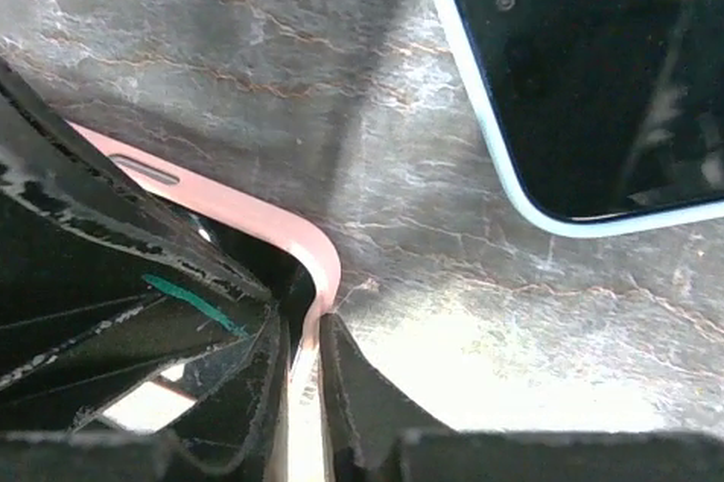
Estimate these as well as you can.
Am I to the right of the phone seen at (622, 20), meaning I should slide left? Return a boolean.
False
